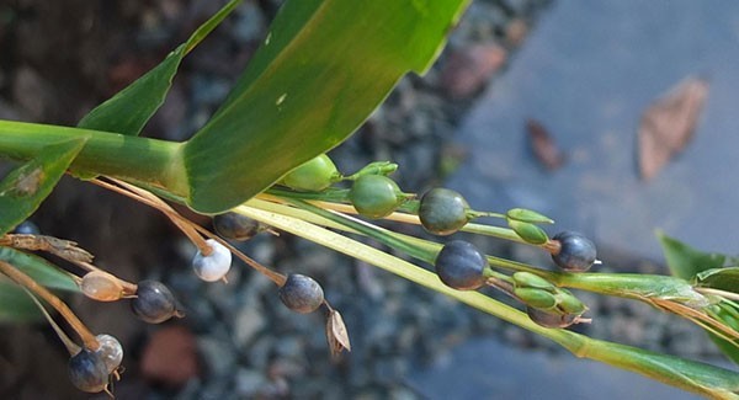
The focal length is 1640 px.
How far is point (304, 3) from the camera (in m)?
0.278
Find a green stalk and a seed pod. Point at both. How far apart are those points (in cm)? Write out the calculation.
Green stalk: at (633, 286), depth ≈ 28.2 cm
Seed pod: at (313, 175), depth ≈ 28.2 cm
Gap across the image ≈ 5.8 cm
Depth gap = 28.2 - 28.2 = 0.0 cm
Straight-line distance = sqrt(gap across the image^2 + depth gap^2) = sqrt(5.8^2 + 0.0^2) = 5.8 cm
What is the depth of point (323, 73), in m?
0.274
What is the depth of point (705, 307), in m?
0.289
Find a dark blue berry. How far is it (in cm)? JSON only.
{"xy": [461, 266], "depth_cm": 27.8}
